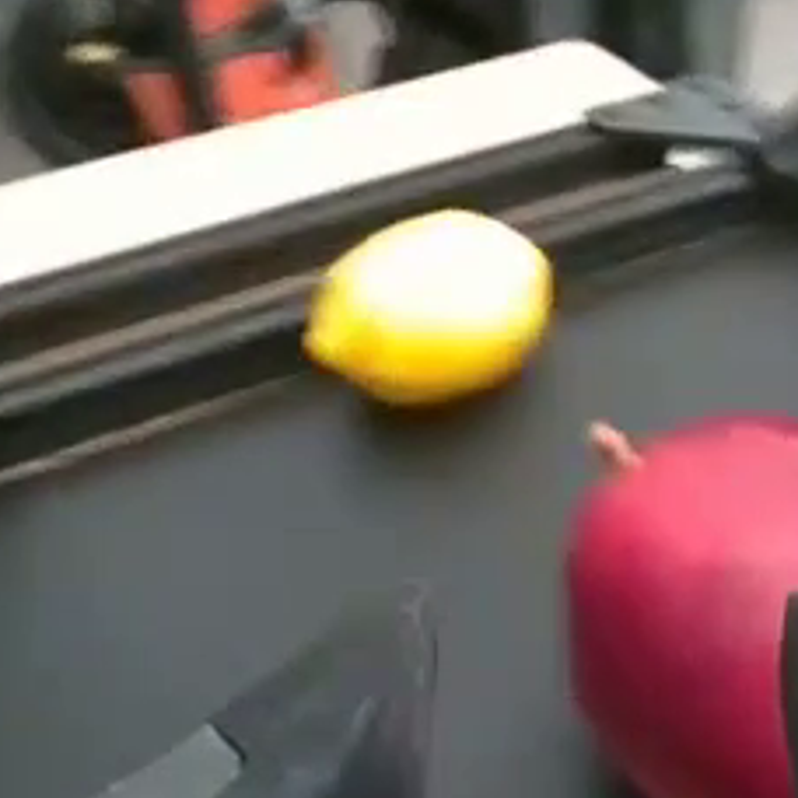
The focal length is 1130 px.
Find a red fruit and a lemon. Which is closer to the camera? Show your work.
Red fruit: at (705, 614), depth ~ 19.0 cm
Lemon: at (432, 302), depth ~ 30.9 cm
Compare the depths: 19.0 < 30.9
Closer to the camera: red fruit
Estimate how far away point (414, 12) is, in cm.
204.4
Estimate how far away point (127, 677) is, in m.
0.261
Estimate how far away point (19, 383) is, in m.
0.323
